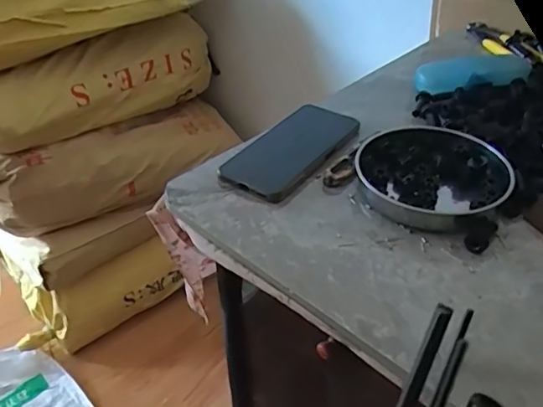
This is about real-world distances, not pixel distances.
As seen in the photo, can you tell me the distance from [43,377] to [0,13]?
840 mm

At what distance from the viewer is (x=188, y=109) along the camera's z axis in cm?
141.9

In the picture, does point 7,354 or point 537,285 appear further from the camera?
point 7,354

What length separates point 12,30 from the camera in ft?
3.350

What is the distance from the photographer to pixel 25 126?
1041 millimetres

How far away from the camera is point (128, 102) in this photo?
1218mm

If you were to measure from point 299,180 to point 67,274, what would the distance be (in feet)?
2.834

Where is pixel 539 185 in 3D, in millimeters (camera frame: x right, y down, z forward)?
(251, -17, 482)

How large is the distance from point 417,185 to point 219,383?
909mm

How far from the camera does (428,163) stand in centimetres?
52.4

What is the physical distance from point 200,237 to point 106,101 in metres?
0.809

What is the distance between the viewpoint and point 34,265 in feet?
3.900

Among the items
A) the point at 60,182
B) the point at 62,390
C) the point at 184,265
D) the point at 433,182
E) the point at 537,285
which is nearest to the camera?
the point at 537,285

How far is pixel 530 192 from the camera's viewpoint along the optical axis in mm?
476

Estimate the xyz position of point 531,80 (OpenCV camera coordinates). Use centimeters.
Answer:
(34.3, -16.2, 67.9)

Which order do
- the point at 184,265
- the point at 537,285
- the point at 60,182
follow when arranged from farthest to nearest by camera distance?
the point at 60,182 → the point at 184,265 → the point at 537,285

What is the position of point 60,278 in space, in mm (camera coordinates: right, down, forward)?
(-487, 173, 1189)

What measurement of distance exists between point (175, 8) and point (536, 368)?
110.8cm

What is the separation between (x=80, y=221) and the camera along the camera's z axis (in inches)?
48.48

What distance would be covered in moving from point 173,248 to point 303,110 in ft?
0.722

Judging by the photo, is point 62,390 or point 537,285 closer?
point 537,285

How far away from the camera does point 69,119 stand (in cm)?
111.2

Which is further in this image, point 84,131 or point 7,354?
point 7,354
